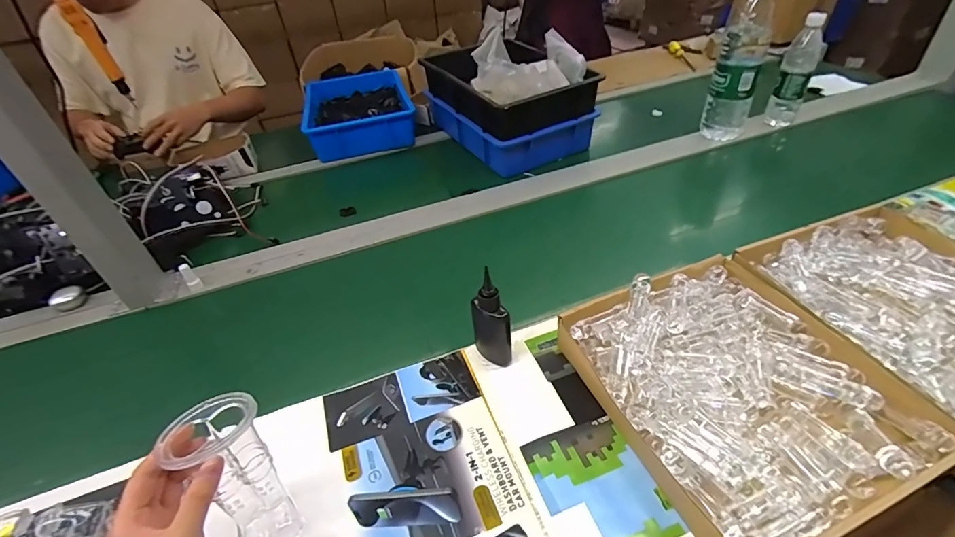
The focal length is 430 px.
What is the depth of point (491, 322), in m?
0.506
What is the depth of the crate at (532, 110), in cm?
100.1
